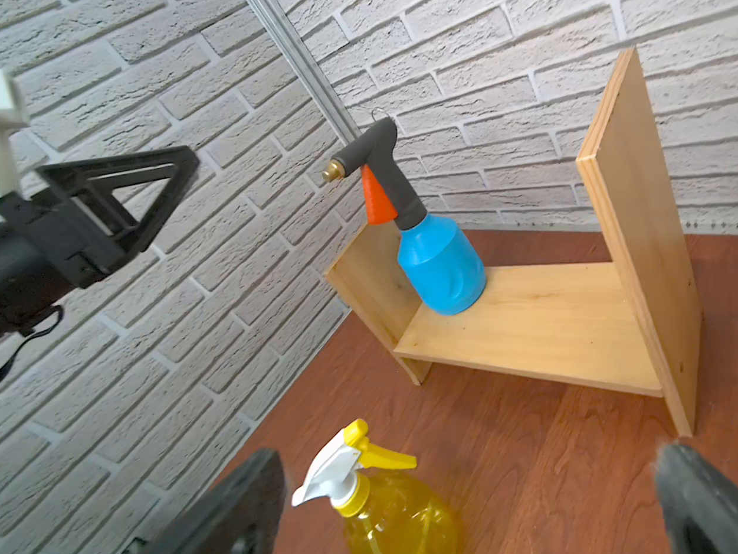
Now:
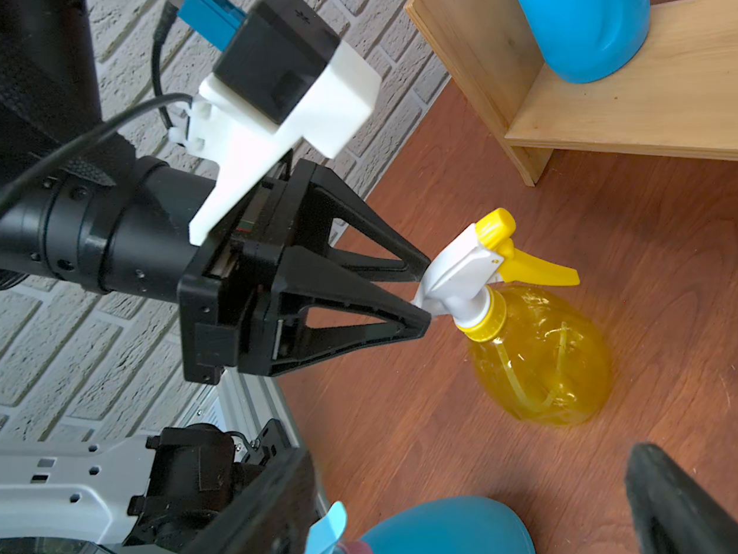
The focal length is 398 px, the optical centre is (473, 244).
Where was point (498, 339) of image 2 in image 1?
[362, 514]
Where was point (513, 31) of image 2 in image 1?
[401, 280]
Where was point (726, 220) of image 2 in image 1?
[537, 413]
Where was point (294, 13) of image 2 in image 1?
moved
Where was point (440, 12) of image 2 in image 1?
[347, 275]
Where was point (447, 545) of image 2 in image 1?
out of view
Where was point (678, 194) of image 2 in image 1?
[511, 393]
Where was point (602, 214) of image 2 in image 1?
[463, 408]
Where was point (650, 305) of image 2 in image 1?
[489, 482]
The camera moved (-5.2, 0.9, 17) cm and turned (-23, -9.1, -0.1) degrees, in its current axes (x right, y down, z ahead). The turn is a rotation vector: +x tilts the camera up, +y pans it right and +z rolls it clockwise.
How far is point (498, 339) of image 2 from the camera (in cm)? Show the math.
Same point in image 1: (362, 514)
Lens distortion: small, but non-square pixels can throw off triangulation
Estimated depth ~ 24.3 cm
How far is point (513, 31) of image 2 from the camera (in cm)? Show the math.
Same point in image 1: (401, 280)
Lens distortion: small, but non-square pixels can throw off triangulation
Estimated depth ~ 38.1 cm
